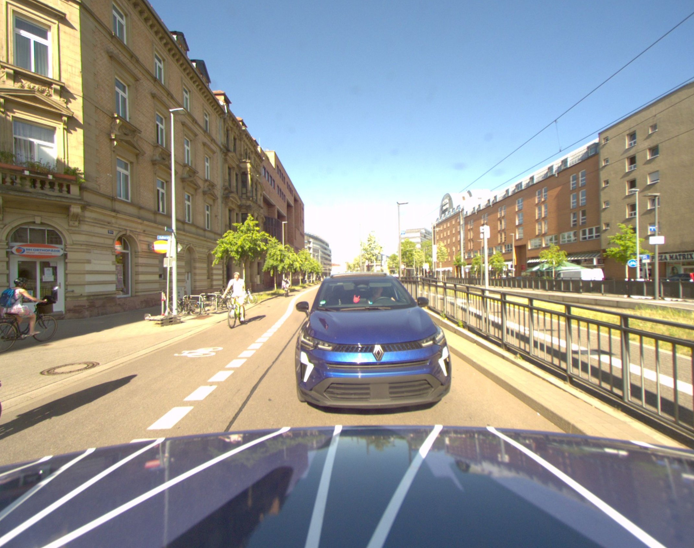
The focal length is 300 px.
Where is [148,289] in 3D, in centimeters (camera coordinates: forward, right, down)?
(1545, -1062, 83)

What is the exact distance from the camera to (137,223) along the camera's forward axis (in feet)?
47.6

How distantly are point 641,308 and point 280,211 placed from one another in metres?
46.6

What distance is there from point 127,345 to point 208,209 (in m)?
17.8

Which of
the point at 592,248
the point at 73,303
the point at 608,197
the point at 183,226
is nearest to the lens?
the point at 73,303

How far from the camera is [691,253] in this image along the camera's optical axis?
96.5 feet

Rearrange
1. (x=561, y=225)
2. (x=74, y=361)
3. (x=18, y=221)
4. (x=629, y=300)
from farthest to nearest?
(x=561, y=225) > (x=629, y=300) > (x=18, y=221) > (x=74, y=361)

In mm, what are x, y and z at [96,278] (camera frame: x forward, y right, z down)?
(12163, -10626, 190)

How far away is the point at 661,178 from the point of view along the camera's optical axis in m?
32.1

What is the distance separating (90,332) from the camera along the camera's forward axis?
956 cm

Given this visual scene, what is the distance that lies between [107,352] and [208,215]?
1831 centimetres

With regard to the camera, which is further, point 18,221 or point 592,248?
point 592,248

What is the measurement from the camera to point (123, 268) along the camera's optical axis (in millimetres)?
15140

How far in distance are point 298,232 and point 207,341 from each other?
61747 millimetres

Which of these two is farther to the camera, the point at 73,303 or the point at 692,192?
the point at 692,192

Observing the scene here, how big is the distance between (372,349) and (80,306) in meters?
13.8

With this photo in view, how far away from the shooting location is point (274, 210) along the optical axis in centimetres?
4618

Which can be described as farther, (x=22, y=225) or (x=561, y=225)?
(x=561, y=225)

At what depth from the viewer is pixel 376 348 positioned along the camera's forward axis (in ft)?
9.68

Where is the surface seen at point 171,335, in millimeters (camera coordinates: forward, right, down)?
(8968, -5445, 1907)

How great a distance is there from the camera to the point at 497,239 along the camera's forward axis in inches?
2617

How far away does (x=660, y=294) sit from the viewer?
13.2 m

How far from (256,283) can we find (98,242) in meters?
20.8
